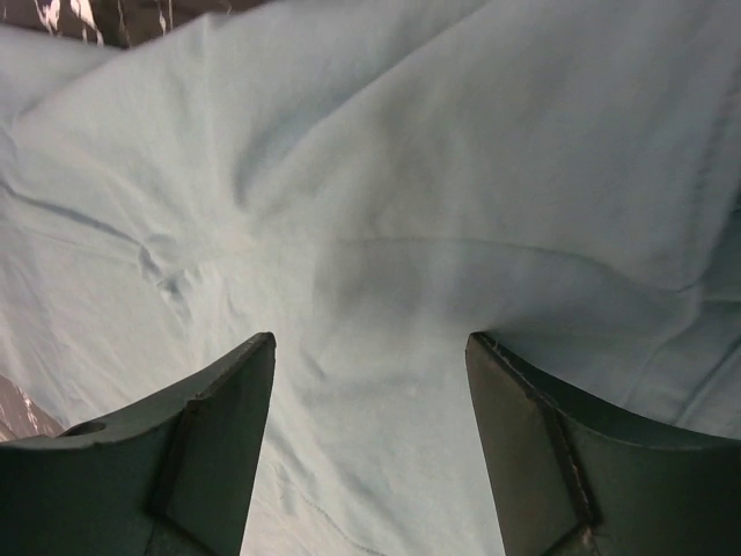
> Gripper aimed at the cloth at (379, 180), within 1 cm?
no
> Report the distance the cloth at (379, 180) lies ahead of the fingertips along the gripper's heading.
roughly 4.3 cm
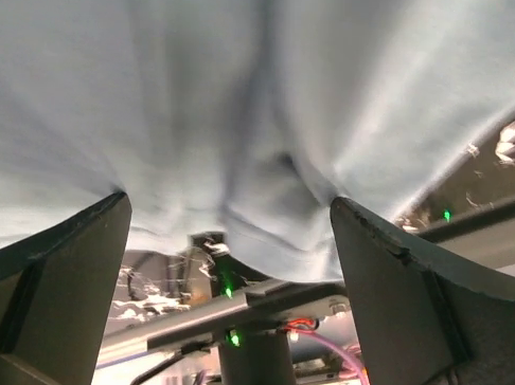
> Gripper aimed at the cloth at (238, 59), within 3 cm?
no
